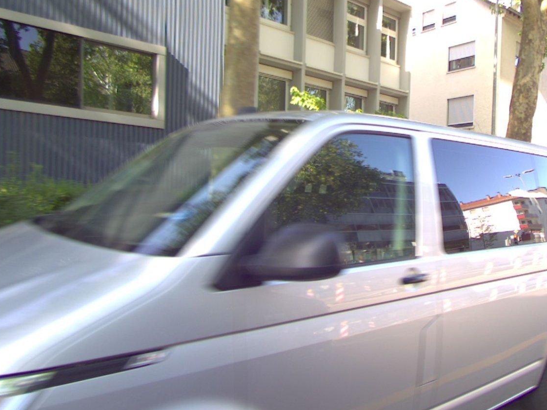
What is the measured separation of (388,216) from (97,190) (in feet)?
5.79

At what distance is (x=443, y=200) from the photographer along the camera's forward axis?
7.74 feet

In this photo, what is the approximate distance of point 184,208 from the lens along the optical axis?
1.81 meters

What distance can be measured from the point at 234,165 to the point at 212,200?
0.24 metres

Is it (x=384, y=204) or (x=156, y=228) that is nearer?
(x=156, y=228)

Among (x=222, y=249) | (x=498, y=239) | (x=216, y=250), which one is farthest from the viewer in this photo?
(x=216, y=250)

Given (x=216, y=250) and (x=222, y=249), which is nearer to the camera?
(x=222, y=249)

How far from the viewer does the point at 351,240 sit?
264 cm

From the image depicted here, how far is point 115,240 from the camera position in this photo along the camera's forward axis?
6.06 feet

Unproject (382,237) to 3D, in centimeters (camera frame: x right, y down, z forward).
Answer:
(57, 16, 247)

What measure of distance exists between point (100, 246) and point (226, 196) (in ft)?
1.55

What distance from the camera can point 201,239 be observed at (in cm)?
352

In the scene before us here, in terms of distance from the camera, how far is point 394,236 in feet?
7.84

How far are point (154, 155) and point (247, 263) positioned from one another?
985 mm

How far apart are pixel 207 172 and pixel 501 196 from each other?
72.7 inches

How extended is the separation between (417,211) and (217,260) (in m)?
1.70

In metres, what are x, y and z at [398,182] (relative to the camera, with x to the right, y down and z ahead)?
(0.64, -0.11, 2.43)

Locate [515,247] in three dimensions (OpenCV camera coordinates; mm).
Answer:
(1434, 246, 2741)

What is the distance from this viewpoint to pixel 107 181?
3063 millimetres

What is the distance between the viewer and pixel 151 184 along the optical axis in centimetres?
208

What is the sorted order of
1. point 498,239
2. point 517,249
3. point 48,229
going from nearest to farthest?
point 48,229
point 498,239
point 517,249

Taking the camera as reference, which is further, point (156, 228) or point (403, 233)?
point (403, 233)

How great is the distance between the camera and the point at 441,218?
235 centimetres
